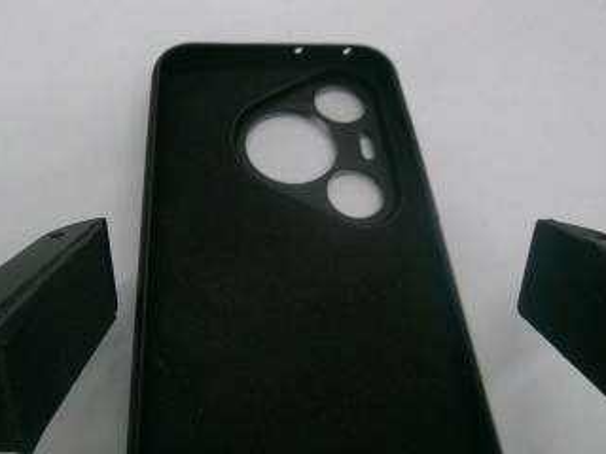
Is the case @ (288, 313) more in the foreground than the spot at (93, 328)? No
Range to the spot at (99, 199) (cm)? Around 11.5 cm
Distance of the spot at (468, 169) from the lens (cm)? Around 14.1 cm
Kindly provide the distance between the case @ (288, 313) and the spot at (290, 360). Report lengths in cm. Around 1.2 cm
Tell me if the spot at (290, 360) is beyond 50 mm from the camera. Yes
